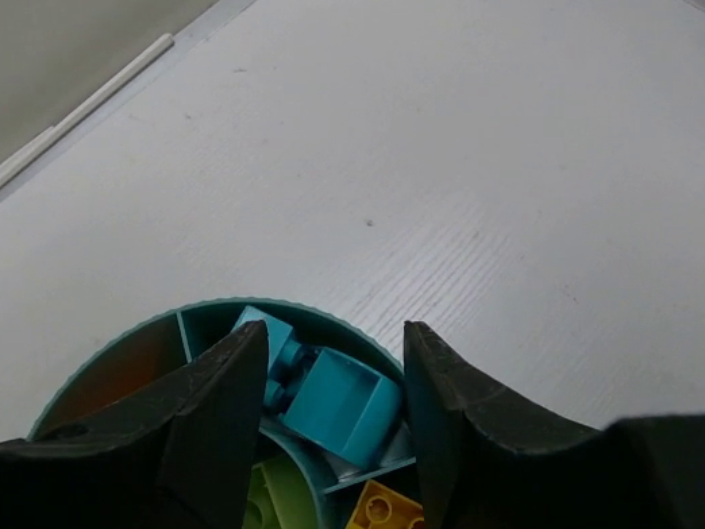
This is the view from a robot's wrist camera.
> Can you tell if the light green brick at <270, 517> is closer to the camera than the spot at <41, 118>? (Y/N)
Y
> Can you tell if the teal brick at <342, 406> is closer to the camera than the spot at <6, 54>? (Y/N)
Y
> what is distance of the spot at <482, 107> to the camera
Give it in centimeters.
32.7 centimeters
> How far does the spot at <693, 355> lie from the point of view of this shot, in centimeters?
27.1 centimeters
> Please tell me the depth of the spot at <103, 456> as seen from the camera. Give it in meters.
0.055 meters
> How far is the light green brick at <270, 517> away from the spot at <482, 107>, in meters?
0.260 meters
